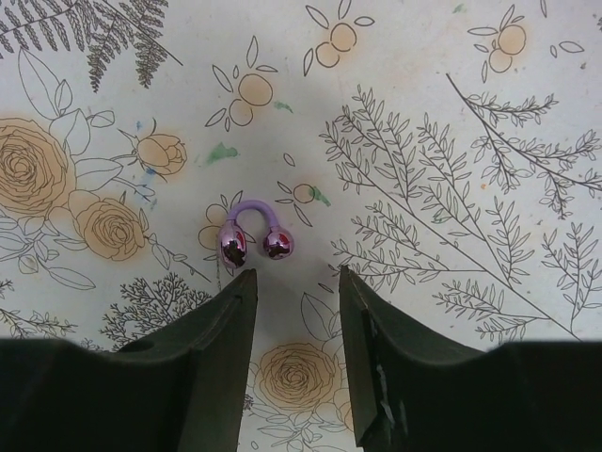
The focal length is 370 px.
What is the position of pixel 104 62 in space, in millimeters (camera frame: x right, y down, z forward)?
(-72, -61, 134)

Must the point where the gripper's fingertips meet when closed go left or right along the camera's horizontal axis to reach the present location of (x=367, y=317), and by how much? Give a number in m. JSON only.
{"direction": "right", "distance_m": 0.018}

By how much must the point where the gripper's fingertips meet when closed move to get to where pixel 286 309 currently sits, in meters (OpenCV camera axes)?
(-0.005, 0.016, 0.015)

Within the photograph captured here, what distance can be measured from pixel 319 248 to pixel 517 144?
0.288 feet

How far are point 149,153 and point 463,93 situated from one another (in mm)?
122

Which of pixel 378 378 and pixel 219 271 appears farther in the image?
pixel 219 271

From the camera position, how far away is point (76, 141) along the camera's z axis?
0.468 ft

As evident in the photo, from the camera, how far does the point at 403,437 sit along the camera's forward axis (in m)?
0.066

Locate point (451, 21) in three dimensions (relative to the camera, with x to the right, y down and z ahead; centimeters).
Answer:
(5.4, -7.4, 13.0)

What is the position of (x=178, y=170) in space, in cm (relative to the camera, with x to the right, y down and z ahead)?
(-4.9, -2.3, 14.6)

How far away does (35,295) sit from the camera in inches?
6.38

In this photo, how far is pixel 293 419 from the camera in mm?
182

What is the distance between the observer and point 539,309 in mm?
164

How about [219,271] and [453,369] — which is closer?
[453,369]

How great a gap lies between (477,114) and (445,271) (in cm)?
6.5

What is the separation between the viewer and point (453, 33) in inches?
5.17

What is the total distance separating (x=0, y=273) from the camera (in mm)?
159

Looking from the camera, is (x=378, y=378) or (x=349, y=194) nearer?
(x=378, y=378)

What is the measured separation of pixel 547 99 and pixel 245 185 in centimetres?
12.0

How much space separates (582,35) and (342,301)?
0.129m

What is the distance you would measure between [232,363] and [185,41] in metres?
0.111

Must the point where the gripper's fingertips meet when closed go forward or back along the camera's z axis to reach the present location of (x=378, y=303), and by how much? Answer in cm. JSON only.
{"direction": "back", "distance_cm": 4.4}

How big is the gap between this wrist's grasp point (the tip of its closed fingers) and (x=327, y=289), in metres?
0.019

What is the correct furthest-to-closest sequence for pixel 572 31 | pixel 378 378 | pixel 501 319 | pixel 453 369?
1. pixel 501 319
2. pixel 572 31
3. pixel 378 378
4. pixel 453 369

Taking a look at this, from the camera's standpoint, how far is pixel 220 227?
0.153 metres

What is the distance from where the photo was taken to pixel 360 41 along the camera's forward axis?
13.2 centimetres

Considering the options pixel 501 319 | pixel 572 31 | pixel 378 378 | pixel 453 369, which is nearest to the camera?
pixel 453 369
